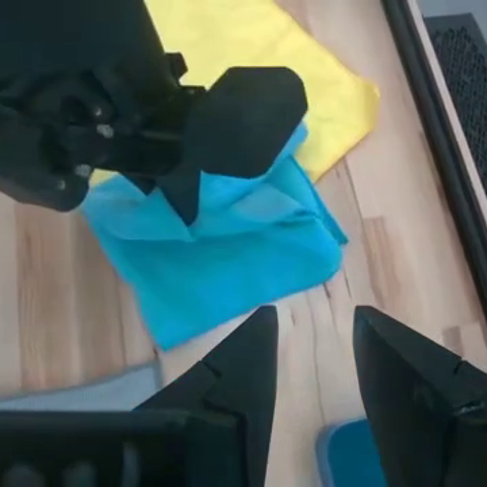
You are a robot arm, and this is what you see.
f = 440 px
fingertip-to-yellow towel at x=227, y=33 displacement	left 61 mm / up 104 mm / forward 417 mm
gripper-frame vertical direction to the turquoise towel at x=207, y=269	down
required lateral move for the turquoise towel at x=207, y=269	left
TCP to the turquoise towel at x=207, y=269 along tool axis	248 mm
